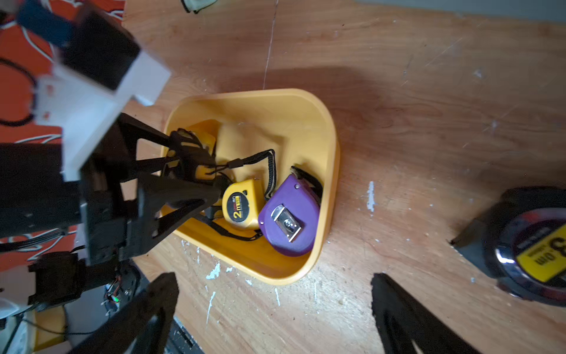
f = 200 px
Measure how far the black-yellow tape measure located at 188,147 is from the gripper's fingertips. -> My estimate: 6.3 in.
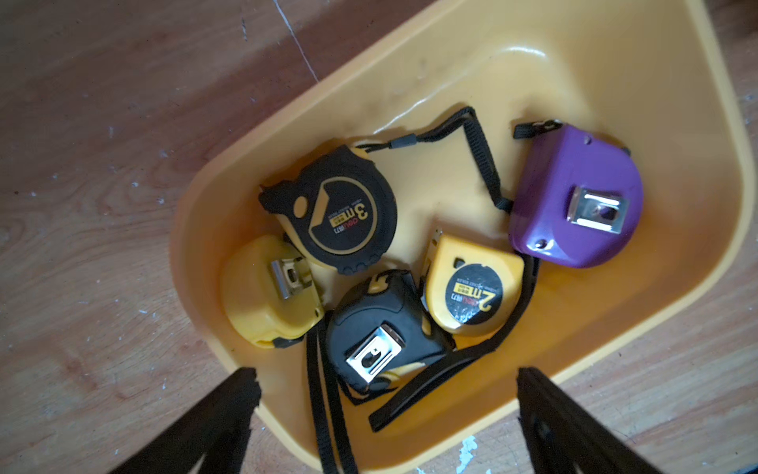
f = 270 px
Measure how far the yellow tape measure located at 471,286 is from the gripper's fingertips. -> My estimate: 3.4 in.
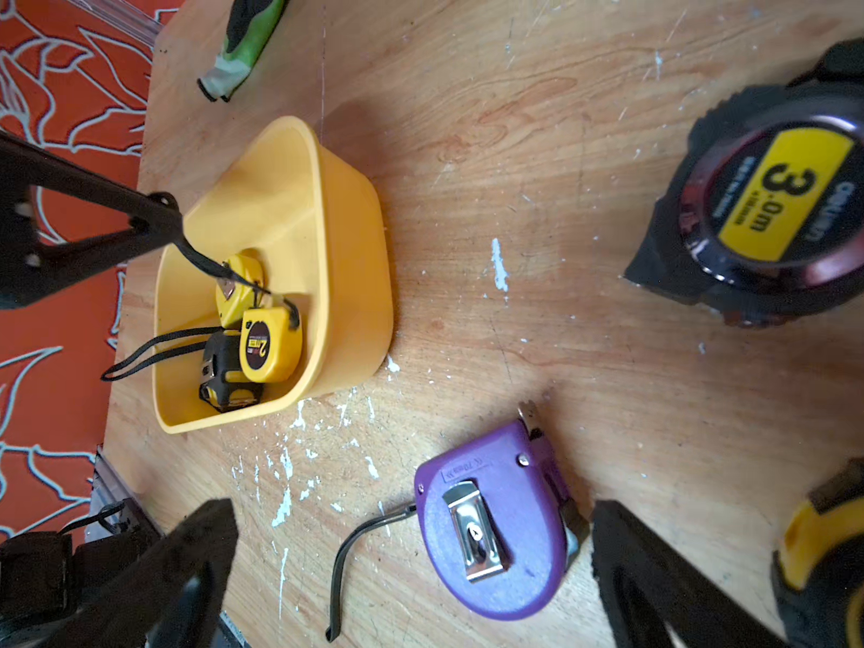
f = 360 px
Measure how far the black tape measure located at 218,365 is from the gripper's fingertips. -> My estimate: 10.3 in.
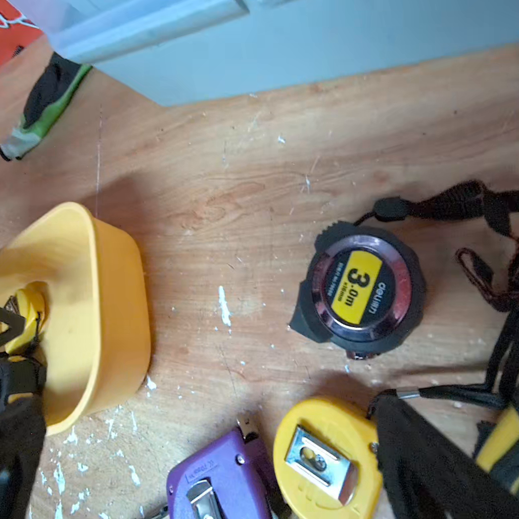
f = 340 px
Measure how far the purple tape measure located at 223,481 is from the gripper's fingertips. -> My estimate: 5.2 in.
